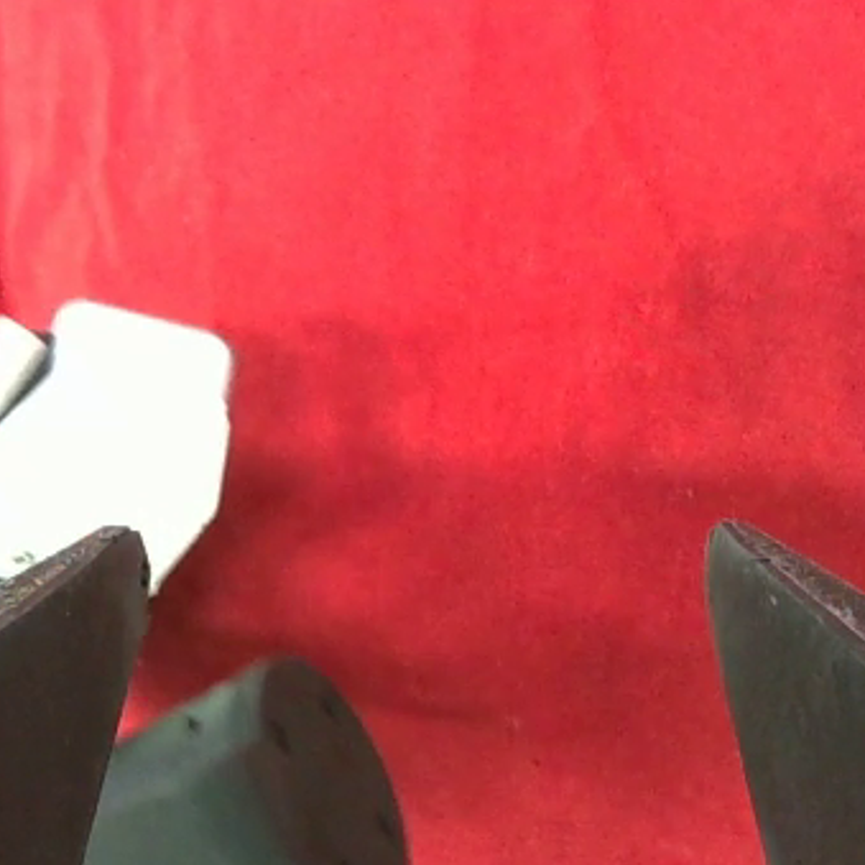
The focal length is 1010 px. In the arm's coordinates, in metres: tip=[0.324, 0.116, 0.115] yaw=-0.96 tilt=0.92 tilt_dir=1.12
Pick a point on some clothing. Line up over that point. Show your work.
Clothing: at (608, 131)
Where the gripper would land: (658, 463)
Offset right in the picture ≈ -0.011 m
Offset up in the picture ≈ 0.075 m
Picture right, in the arm's axes = (cos(yaw), sin(yaw)) = (cos(-0.96), sin(-0.96)) = (0.574, -0.819)
Picture up, in the arm's axes = (-sin(yaw), cos(yaw)) = (0.819, 0.574)
Move = offset right × picture right + offset up × picture up = -0.011 × (0.574, -0.819) + 0.075 × (0.819, 0.574) = (0.055, 0.052) m
New position = tip + move = (0.324, 0.116) + (0.055, 0.052) = (0.379, 0.168) m
Length of the move = √(0.055² + 0.052²) = 0.076 m
Lined up before moving (within 0.02 m)? 0.076 ≥ 0.02, so no
